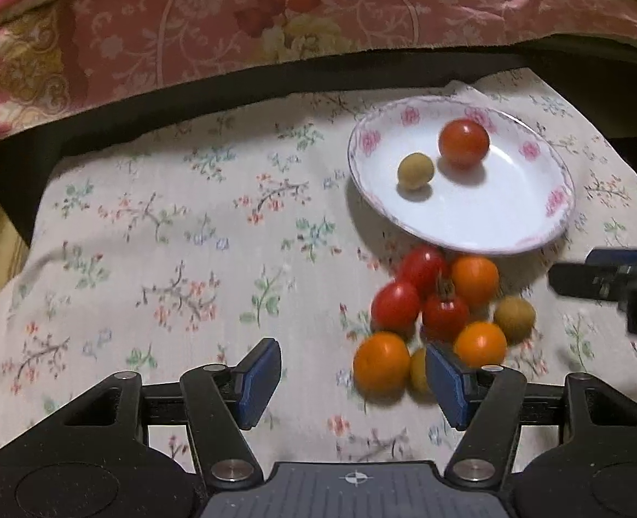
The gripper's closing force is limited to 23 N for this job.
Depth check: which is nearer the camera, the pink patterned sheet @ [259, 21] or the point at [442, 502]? point at [442, 502]
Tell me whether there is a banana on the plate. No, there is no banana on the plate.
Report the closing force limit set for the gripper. The closing force limit is 23 N.
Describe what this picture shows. A black gripper faces a floral cloth holding a group of small red, orange and greenish-brown round fruits, with a white pink-flowered plate behind them carrying one red and one greenish fruit.
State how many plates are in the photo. One plate.
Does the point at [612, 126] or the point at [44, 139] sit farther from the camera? point at [612, 126]
